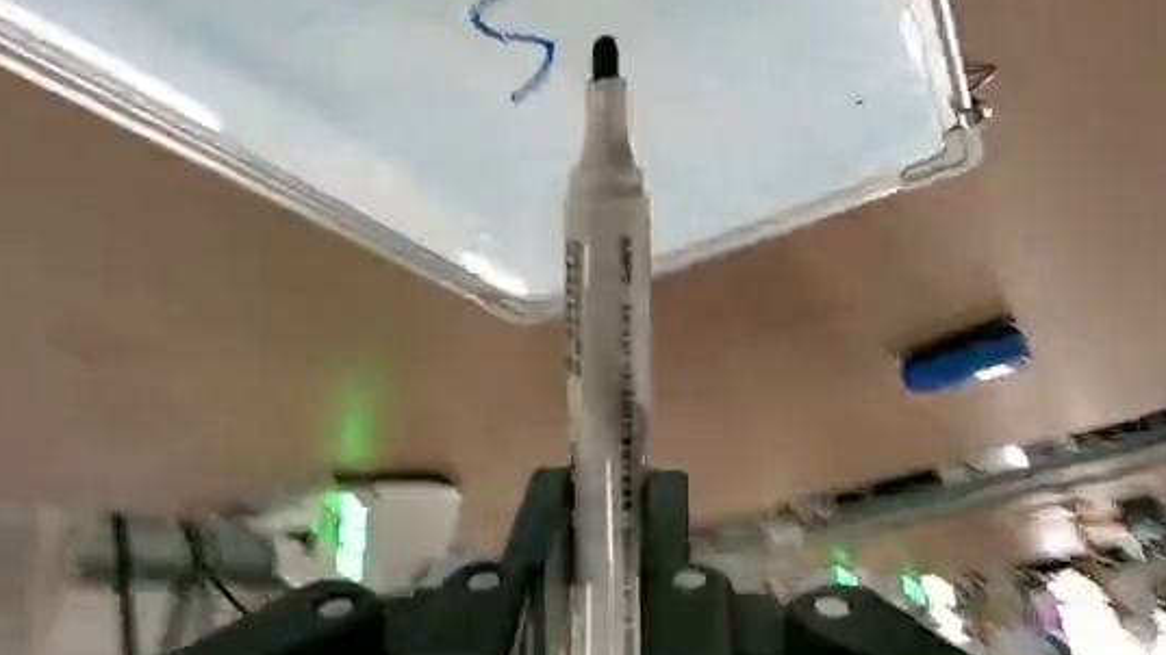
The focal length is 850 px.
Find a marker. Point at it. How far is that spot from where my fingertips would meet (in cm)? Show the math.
Where the fingertips would meet: pixel (612, 515), depth: about 15.6 cm
Marker: pixel (606, 207), depth: about 13.3 cm
Ahead = object depth - fingertip depth = 13.3 - 15.6 = -2.3 cm
Right of the fingertips: about 0.0 cm
Down from the fingertips: about -5.6 cm
Distance = sqrt(ahead^2 + right^2 + down^2) = sqrt((-2.3)^2 + 0.0^2 + (-5.6)^2) = 6.1 cm
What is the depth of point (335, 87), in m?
0.326
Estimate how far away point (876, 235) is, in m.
0.543
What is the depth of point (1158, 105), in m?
0.459
